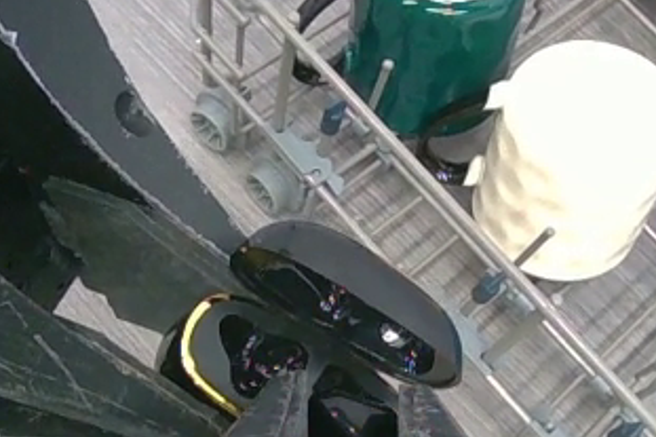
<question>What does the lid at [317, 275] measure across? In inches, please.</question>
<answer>About 0.7 in across.</answer>
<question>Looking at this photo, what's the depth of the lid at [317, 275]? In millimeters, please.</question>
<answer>The camera is 159 mm from the lid at [317, 275].</answer>
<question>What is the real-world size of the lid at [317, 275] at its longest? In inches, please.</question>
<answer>Best guess, 1.9 in.</answer>
